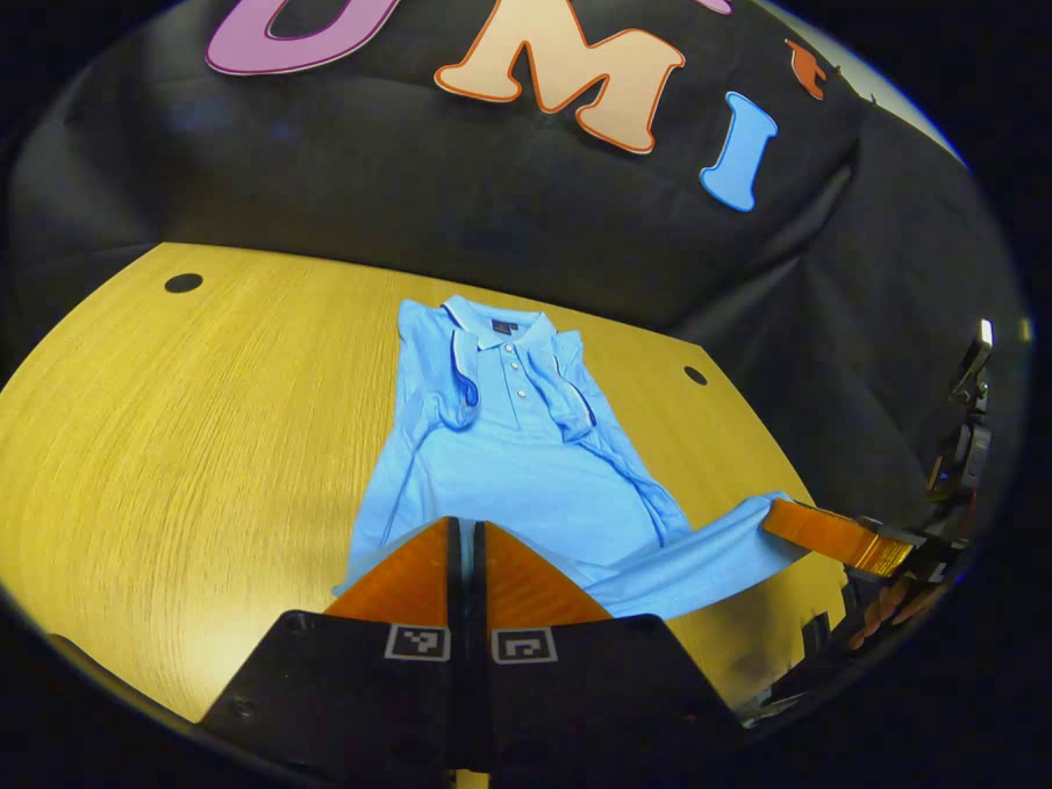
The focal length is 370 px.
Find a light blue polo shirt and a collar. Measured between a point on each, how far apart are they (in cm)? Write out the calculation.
Light blue polo shirt: at (507, 453), depth: about 30.3 cm
Collar: at (471, 314), depth: about 46.4 cm
Offset in the image plane: about 16.5 cm
Depth offset = 46.4 - 30.3 = 16.1 cm
Distance = sqrt(offset in the image plane^2 + depth offset^2) = sqrt(16.5^2 + 16.1^2) = 23.1 cm
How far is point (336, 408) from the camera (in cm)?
29.4
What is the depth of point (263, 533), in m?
0.191
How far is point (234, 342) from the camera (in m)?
0.312
